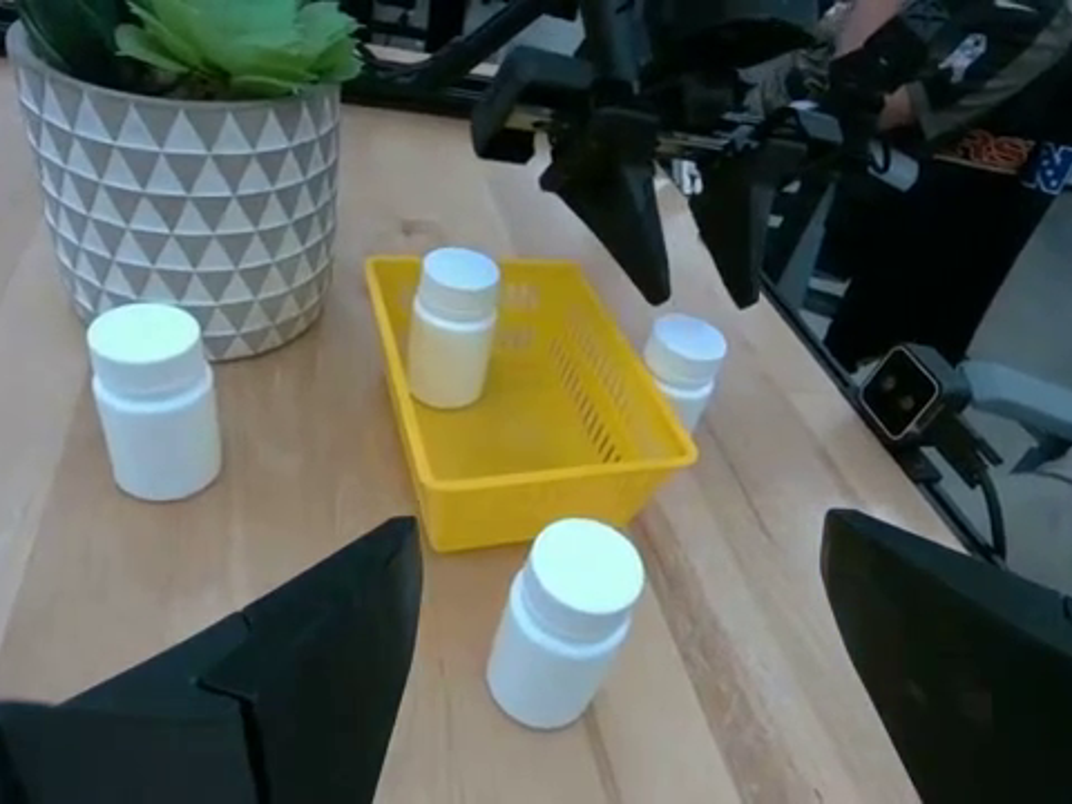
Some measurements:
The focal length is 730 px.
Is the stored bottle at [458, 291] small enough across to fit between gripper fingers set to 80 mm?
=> Yes.
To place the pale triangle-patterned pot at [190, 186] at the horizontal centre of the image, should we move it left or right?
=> right
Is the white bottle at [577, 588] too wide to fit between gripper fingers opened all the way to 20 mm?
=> Yes.
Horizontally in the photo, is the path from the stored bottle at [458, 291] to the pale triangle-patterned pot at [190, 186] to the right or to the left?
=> left
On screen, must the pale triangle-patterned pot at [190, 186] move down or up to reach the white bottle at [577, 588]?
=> down
